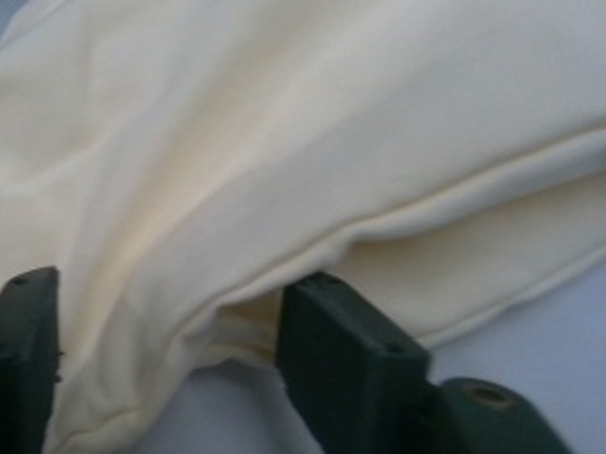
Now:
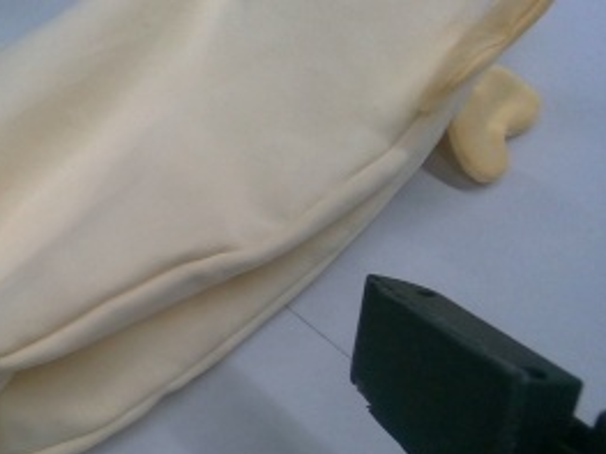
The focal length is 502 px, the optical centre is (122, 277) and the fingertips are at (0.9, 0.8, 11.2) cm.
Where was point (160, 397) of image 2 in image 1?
[505, 308]
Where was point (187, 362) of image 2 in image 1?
[547, 270]
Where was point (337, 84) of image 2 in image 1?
out of view
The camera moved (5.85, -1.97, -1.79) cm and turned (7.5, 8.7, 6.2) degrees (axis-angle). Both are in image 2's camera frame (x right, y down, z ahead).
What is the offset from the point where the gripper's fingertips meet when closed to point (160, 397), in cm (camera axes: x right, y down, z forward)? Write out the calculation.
Match in image 1: (505, 308)
Lens distortion: small
Without the rotation = (505, 308) rotated by (-7.5, -8.7, -6.2) degrees = (404, 334)
Disparity in x = 404 - 160 = 244 px
Pixels from centre = 404 - 122 = 282 px
Depth = (focal length · move right - pixels from centre · move ahead) / disparity = (502 · 5.85 - 282 · (-1.79)) / 244 = (2936.7 - (-504.78)) / 244 = 3441.48 / 244 = 14.1 cm
Right of the camera = (x - centre x) · depth / focal length = (160 - 122) · 14.1 / 502 = 1.1 cm
Down from the camera = (y - centre y) · depth / focal length = (397 - 277) · 14.1 / 502 = 3.4 cm
Offset = (right, down, depth) - fingertips = (1.1, 3.4, 14.1) - (0.9, 0.8, 11.2) = (0.2, 2.6, 2.9) cm
If I closed now, would that point be between the fingertips? no
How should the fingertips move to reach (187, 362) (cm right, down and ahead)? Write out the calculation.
Match in image 1: (547, 270)
Lens distortion: small
Without the rotation = (547, 270) rotated by (-7.5, -8.7, -6.2) degrees = (431, 296)
Disparity in x = 431 - 187 = 244 px
Pixels from centre = 431 - 122 = 309 px
Depth = (focal length · move right - pixels from centre · move ahead) / disparity = (502 · 5.85 - 309 · (-1.79)) / 244 = (2936.7 - (-553.11)) / 244 = 3489.81 / 244 = 14.3 cm
Right of the camera = (x - centre x) · depth / focal length = (187 - 122) · 14.3 / 502 = 1.9 cm
Down from the camera = (y - centre y) · depth / focal length = (362 - 277) · 14.3 / 502 = 2.4 cm
Offset = (right, down, depth) - fingertips = (1.9, 2.4, 14.3) - (0.9, 0.8, 11.2) = (1.0, 1.6, 3.1) cm
If I closed now, would that point be between the fingertips? no
